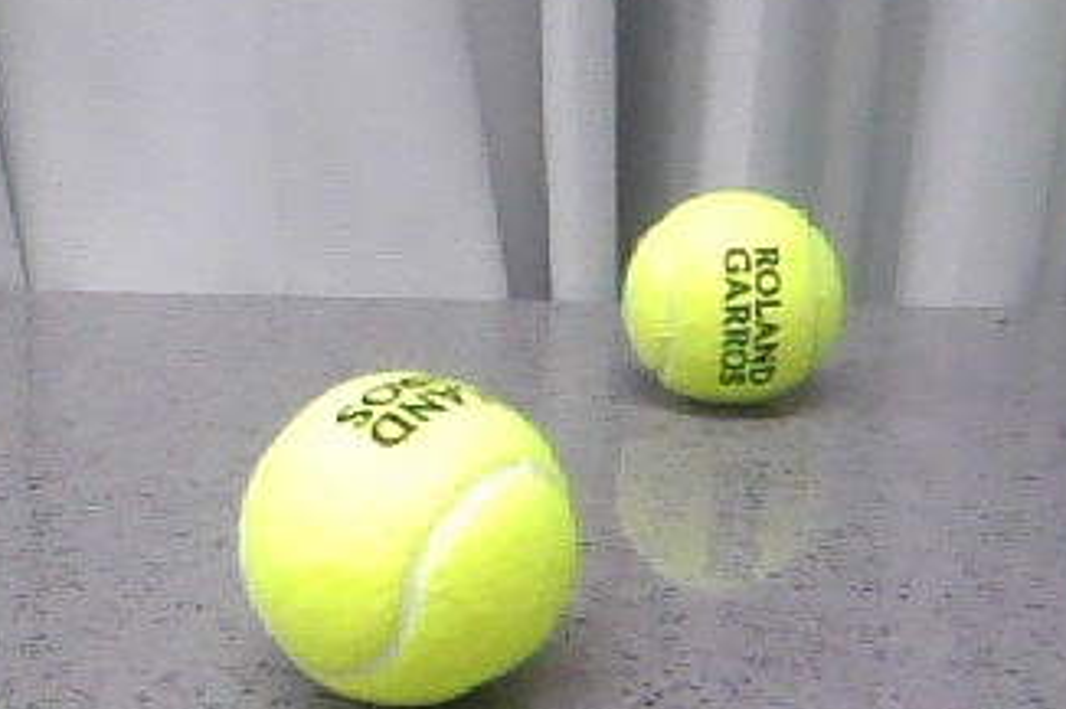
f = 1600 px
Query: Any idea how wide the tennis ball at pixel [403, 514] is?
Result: Looks like 66 mm.
